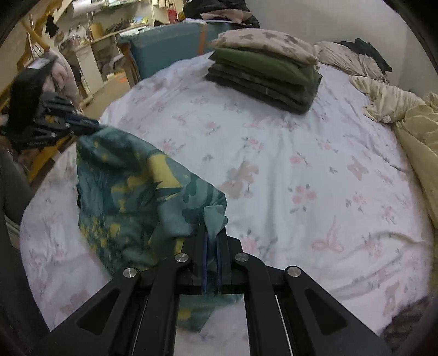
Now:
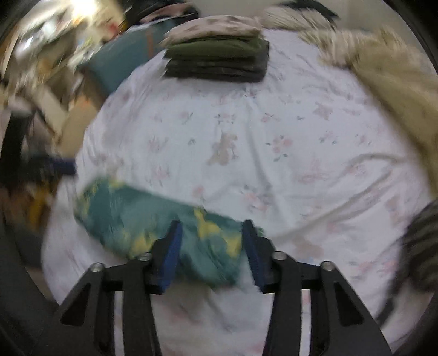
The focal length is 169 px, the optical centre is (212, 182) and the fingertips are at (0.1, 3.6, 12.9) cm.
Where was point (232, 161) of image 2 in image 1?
[244, 197]
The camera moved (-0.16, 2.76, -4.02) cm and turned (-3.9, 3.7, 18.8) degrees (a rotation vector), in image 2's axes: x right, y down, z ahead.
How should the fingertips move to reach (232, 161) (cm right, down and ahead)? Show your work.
Match in image 1: (244, 197)
Lens distortion: small
Corrected for the turn = (244, 197) rotated by (3.9, -3.7, -18.8) degrees = (234, 176)
Shift in y = 176 - 161 = 15 px
Pixels from centre = 176 - 182 = -6 px
Depth = (focal length * move down - pixels from centre * move ahead) / shift = (169 * 2.76 - (-6) * (-4.02)) / 15 = (466.44 - 24.12) / 15 = 442.32 / 15 = 29.5 cm
Right of the camera = (x - centre x) * depth / focal length = (232 - 212) * 29.5 / 169 = 3.5 cm
Down from the camera = (y - centre y) * depth / focal length = (161 - 182) * 29.5 / 169 = -3.7 cm
Offset = (right, down, depth) - fingertips = (3.5, -3.7, 29.5) - (0.1, 3.6, 12.9) = (3.4, -7.3, 16.6) cm
Would closing now pinch that exact spot? no
